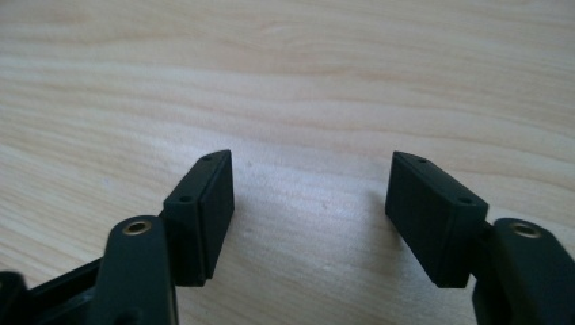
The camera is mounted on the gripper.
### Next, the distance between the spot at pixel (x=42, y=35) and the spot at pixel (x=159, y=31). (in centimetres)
6.1 cm

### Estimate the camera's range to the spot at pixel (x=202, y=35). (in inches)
6.2 in

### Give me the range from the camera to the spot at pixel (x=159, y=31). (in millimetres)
158 mm

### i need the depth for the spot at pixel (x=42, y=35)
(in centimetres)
15.5 cm

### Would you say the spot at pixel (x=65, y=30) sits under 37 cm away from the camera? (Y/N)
Y

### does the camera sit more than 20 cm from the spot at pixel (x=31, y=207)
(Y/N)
N

